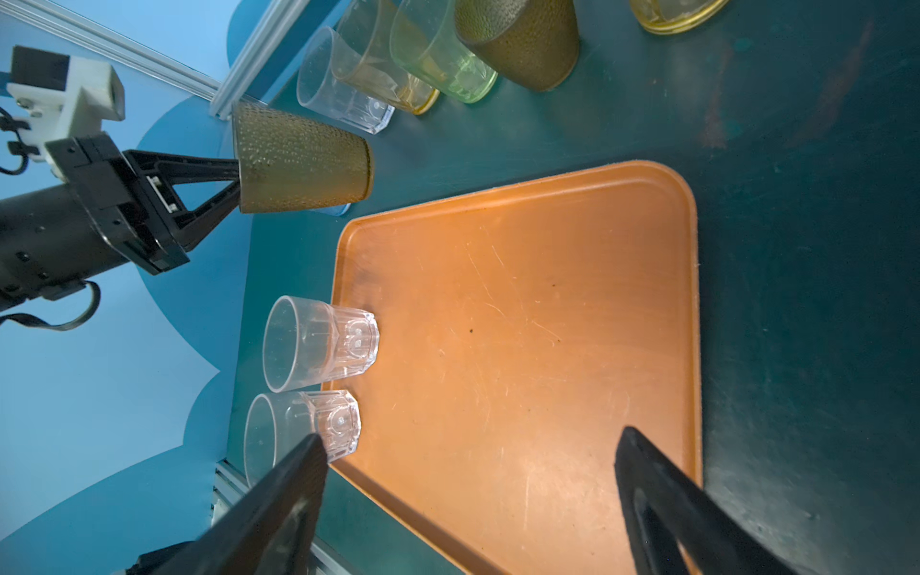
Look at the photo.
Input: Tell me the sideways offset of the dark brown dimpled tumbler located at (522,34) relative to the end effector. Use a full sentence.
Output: To be in line with the dark brown dimpled tumbler located at (522,34), the fingertips should slide 4.0 cm right.
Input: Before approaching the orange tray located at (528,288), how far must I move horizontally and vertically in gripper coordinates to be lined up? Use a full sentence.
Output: The alignment correction needed for the orange tray located at (528,288) in the gripper's own frame is 5.3 cm right and 3.8 cm down.
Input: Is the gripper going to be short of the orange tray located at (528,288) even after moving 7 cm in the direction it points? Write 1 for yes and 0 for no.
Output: 1
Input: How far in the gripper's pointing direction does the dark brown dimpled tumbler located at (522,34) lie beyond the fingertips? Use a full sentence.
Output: In the gripper's forward direction, the gap from the tips to the dark brown dimpled tumbler located at (522,34) measures 17.6 cm.
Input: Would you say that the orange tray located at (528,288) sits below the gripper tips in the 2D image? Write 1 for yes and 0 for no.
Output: 0.
